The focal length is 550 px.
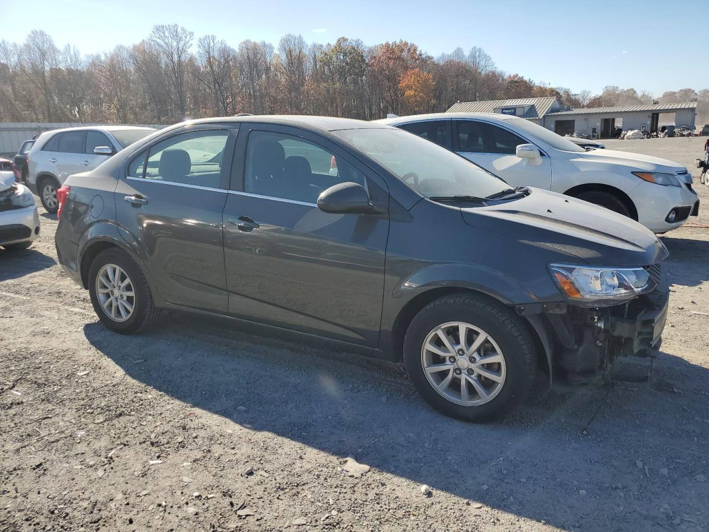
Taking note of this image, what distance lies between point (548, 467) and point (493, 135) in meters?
5.66

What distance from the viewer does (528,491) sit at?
2629mm

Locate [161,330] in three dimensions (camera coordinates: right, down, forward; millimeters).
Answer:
(-1711, 567, 4836)

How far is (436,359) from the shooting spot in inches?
128

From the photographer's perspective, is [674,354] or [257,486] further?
[674,354]

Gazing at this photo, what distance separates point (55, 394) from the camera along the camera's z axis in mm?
3664

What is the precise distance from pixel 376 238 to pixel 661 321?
1.72m

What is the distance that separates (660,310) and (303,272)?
214cm

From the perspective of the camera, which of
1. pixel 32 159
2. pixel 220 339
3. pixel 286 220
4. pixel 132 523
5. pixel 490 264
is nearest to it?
pixel 132 523

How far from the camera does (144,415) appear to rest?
11.1 ft

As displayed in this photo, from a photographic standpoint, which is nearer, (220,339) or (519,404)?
(519,404)

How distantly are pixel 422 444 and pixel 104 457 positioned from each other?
1729mm

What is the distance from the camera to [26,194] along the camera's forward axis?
767cm

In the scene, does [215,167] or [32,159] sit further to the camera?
[32,159]

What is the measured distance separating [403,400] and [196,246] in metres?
1.86

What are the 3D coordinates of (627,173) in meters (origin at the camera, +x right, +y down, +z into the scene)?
(3.48, -1.18, 6.95)

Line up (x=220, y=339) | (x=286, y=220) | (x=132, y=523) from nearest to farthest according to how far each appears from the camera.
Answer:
(x=132, y=523), (x=286, y=220), (x=220, y=339)

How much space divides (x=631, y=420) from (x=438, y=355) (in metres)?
1.21

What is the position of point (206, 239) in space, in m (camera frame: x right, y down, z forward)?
(-1.08, -0.20, 3.96)

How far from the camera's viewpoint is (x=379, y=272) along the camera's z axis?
3334mm

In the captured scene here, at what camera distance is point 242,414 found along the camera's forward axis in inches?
134

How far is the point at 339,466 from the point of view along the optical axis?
2.85 m

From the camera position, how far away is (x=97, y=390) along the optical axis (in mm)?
3713
